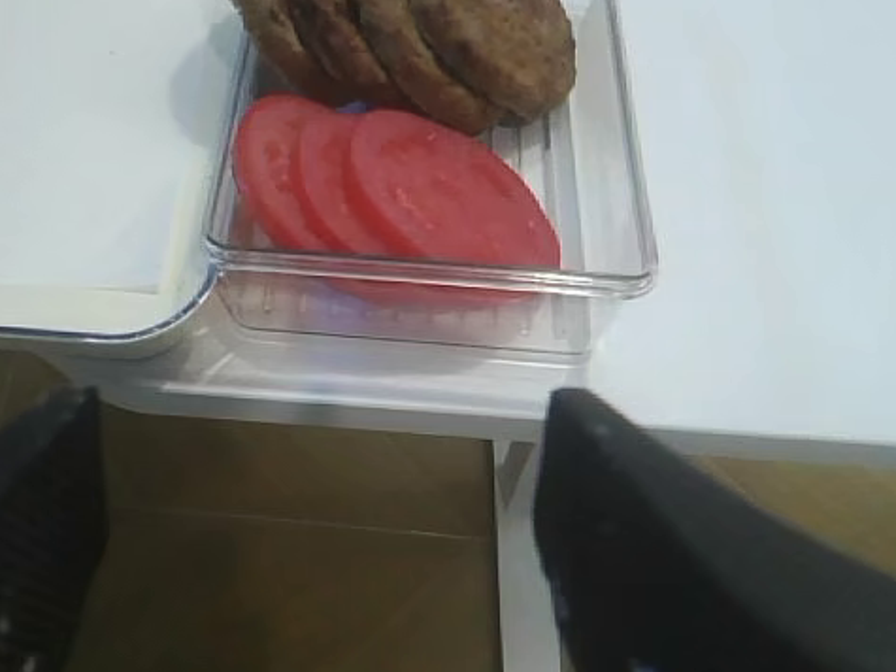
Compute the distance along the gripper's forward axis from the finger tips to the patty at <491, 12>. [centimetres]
24.4 centimetres
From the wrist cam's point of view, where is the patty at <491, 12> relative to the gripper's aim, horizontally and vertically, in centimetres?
Right: 6.3 centimetres / up: 3.0 centimetres
